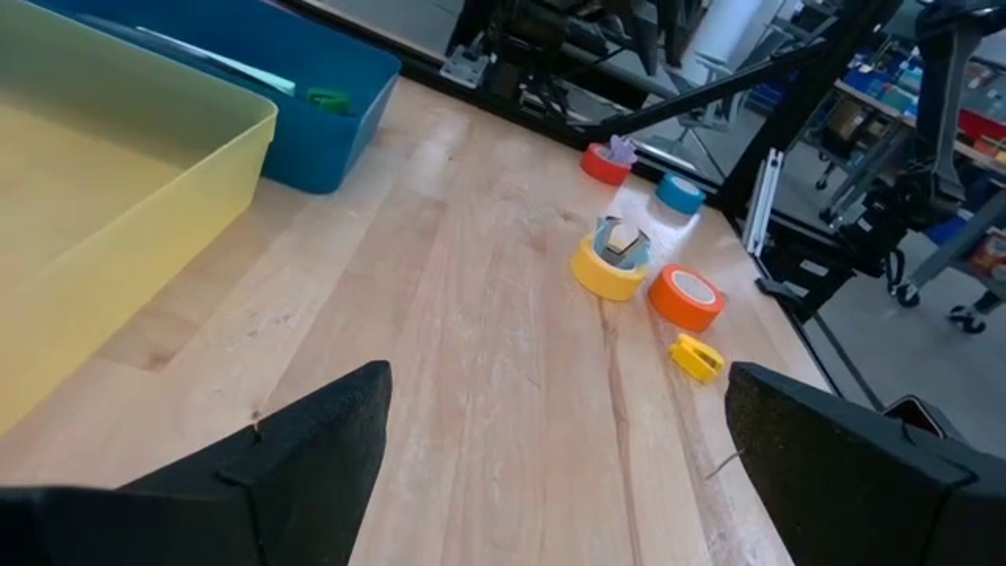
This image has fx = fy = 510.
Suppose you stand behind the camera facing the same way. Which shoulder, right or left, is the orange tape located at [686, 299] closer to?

Right

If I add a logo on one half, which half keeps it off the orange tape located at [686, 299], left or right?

Left

